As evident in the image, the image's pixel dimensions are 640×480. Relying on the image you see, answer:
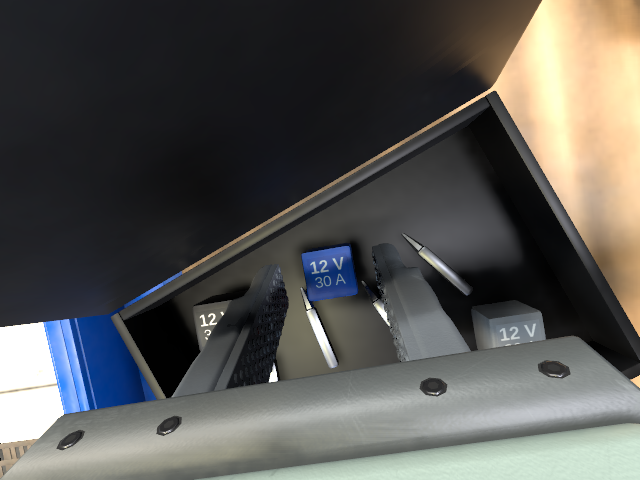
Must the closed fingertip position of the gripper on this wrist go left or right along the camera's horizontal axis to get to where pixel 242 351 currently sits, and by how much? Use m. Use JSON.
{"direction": "left", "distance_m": 0.029}

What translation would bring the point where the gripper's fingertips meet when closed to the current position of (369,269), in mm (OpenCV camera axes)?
(26, 0, 38)

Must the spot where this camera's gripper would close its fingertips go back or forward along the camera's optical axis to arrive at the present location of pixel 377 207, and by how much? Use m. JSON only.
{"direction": "forward", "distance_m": 0.036}

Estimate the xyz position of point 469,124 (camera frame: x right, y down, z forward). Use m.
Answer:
(0.089, -0.069, 0.211)

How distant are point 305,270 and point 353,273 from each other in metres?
0.03

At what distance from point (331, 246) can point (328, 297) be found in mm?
30

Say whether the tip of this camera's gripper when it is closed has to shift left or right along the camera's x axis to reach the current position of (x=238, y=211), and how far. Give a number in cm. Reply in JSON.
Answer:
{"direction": "left", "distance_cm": 4.0}

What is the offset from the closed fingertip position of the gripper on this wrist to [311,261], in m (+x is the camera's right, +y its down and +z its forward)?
(-0.009, -0.007, 0.010)

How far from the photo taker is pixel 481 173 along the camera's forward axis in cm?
21.4

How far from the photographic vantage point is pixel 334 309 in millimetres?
225

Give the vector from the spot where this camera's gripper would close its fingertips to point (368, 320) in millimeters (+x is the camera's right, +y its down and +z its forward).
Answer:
(26, 32, 39)

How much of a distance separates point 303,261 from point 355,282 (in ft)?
0.10

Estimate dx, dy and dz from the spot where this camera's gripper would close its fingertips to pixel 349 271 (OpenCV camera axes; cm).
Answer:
(1.1, -0.1, 0.9)

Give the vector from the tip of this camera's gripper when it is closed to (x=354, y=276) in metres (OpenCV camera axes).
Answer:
(0.014, 0.001, 0.009)

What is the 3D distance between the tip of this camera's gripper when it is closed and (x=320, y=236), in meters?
0.04

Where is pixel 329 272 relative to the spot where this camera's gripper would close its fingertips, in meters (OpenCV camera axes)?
(0.000, -0.001, 0.009)

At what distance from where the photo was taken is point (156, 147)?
8.9cm

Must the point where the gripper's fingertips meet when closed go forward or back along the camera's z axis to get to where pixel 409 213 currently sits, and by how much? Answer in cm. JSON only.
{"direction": "forward", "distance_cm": 3.4}

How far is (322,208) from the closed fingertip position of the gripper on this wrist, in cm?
4.4

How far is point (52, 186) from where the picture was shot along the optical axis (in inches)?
3.26
